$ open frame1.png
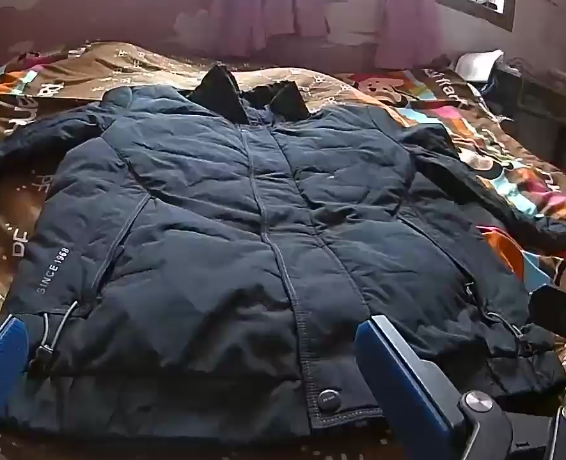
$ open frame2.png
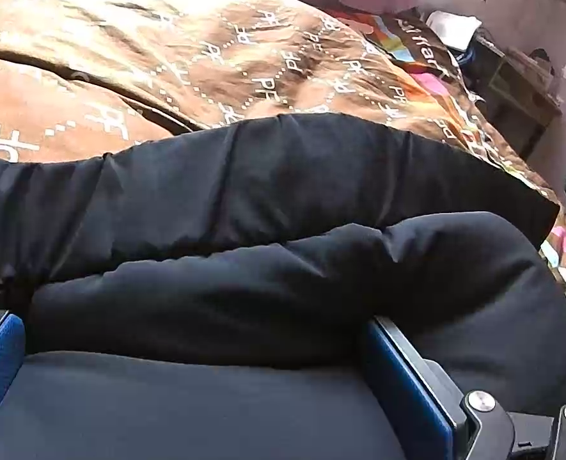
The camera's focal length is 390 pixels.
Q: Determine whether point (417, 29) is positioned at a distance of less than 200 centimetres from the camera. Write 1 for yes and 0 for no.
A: 1
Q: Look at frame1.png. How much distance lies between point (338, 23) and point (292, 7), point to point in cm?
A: 24 centimetres
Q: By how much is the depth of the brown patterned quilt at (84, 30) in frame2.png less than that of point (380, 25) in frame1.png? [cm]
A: 129 centimetres
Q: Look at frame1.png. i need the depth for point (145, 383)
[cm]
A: 21 centimetres
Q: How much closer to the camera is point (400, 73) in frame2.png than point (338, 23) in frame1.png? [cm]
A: 98 centimetres
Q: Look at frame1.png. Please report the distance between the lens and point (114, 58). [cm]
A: 104 centimetres
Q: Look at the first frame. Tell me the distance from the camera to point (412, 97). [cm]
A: 145 centimetres
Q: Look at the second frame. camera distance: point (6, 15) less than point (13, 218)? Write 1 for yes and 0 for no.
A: 0
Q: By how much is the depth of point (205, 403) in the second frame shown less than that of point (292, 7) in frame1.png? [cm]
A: 131 centimetres
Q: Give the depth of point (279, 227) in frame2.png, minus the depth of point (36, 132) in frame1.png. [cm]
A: -29 centimetres
